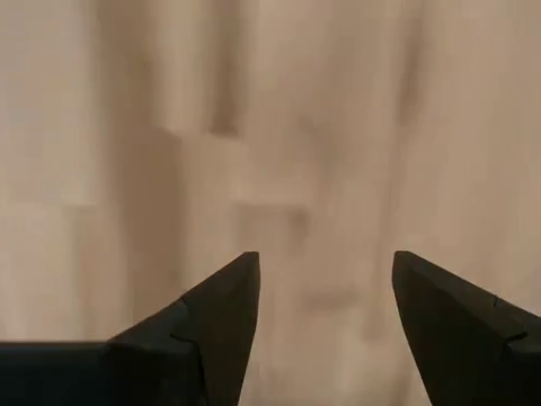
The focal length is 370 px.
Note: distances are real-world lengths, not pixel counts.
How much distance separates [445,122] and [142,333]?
21.6cm

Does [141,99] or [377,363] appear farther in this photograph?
[377,363]

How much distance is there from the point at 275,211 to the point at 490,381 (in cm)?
18.0

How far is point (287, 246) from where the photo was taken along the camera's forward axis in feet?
0.789

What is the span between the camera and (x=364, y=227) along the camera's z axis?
0.776 ft

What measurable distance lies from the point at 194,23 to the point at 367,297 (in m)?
0.204

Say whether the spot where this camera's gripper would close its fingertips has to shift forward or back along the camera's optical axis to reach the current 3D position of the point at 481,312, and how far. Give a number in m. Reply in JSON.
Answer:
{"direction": "back", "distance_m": 0.044}

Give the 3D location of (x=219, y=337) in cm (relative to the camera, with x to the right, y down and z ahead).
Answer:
(-0.9, 2.5, 6.8)

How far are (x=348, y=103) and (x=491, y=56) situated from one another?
9.0cm

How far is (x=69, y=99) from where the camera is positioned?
0.718 feet

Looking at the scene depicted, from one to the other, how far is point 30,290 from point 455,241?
0.936ft

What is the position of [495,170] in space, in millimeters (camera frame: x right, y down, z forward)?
(146, -21, 226)

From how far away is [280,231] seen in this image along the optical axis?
23.8 centimetres

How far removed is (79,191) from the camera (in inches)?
9.15

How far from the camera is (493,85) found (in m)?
0.212

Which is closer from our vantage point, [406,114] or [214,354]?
[214,354]

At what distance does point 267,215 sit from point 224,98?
76 millimetres

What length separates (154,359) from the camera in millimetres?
45

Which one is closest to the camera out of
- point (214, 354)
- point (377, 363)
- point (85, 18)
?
point (214, 354)

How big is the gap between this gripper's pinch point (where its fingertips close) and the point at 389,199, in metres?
0.138

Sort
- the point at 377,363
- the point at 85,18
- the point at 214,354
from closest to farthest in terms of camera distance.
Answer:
1. the point at 214,354
2. the point at 85,18
3. the point at 377,363

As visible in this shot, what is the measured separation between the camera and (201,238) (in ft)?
0.786

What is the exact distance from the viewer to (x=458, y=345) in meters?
0.069

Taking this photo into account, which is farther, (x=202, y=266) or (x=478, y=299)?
(x=202, y=266)

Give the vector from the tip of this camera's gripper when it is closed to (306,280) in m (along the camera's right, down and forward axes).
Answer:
(0.006, 0.032, 0.138)

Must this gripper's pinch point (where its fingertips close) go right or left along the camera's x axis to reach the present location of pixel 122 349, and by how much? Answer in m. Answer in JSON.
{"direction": "left", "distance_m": 0.033}

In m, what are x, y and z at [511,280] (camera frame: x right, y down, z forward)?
(0.171, 0.055, 0.245)
